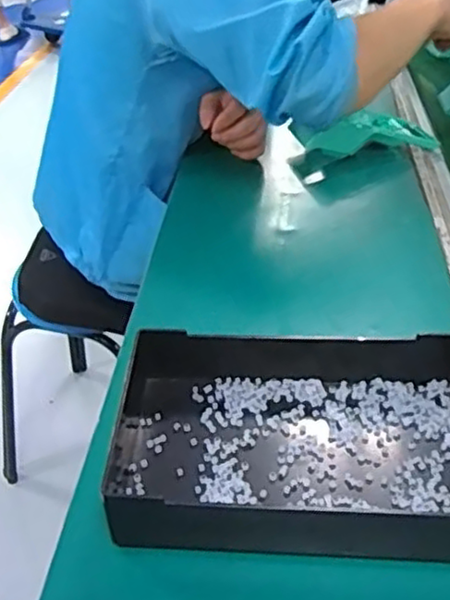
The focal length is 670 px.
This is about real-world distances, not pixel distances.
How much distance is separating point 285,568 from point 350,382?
0.558ft

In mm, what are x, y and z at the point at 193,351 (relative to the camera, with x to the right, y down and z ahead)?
(-26, 42, 546)

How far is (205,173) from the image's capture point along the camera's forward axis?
33.86 inches

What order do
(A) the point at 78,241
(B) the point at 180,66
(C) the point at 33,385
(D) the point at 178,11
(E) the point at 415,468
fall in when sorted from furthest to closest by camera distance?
(C) the point at 33,385, (A) the point at 78,241, (B) the point at 180,66, (D) the point at 178,11, (E) the point at 415,468

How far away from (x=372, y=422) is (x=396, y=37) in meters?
0.44

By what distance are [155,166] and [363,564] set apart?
60.8 cm

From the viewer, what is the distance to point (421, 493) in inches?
18.25

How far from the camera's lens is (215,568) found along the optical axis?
1.401ft

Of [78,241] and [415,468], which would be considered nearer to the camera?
[415,468]

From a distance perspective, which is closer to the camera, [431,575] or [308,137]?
[431,575]

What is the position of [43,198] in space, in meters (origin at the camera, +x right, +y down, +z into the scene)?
(-0.291, -0.163, 1.062)

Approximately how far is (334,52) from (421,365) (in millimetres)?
329

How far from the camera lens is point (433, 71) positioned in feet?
4.10

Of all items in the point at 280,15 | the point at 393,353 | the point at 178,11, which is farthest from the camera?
the point at 178,11

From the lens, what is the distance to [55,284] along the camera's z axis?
111.8cm

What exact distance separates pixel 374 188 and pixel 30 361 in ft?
3.44

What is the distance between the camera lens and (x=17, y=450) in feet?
4.43

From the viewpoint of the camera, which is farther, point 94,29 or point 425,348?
point 94,29

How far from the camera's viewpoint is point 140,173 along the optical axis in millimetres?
901

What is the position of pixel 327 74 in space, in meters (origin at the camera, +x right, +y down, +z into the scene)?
(0.102, -0.225, 0.676)

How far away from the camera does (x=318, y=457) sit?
1.601 feet

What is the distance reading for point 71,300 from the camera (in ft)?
3.61

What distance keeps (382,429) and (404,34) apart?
450 mm
